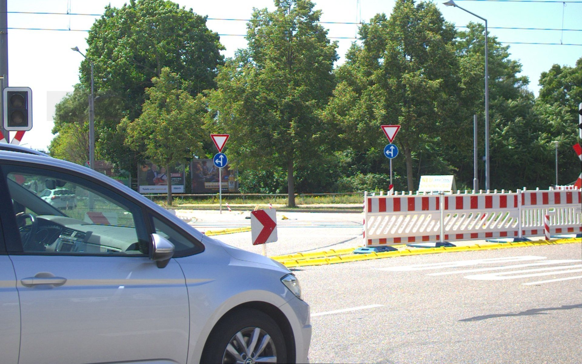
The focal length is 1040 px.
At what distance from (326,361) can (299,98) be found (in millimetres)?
50323

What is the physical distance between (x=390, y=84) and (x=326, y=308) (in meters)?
44.9

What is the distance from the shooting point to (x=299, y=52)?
63.9 meters

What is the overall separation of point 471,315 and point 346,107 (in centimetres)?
4472

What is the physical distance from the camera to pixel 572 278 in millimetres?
14577

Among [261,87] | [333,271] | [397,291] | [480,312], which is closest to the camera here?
[480,312]

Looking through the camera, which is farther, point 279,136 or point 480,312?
point 279,136

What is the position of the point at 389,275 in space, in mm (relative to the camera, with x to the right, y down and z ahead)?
(1422, 1368, 14769)

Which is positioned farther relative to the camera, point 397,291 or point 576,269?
point 576,269

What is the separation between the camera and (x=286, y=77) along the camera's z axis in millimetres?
59611

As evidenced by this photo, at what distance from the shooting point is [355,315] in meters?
10.6

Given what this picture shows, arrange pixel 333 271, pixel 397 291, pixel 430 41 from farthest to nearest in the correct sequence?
pixel 430 41 > pixel 333 271 > pixel 397 291

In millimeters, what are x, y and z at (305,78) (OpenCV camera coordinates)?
(968, -5756, 60089)

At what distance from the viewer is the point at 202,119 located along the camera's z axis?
216ft

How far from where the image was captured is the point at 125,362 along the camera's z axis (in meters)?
5.65

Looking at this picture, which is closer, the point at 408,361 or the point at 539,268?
the point at 408,361

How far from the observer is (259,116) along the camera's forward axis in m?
58.7

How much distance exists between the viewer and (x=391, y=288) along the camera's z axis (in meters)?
13.1

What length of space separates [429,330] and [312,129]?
48558 millimetres

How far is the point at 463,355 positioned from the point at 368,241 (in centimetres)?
1269

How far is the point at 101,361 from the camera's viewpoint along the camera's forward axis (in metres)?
5.58

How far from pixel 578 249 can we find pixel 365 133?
35.2 meters

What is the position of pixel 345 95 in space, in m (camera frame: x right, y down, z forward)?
(3.25, -4.77, 60.14)
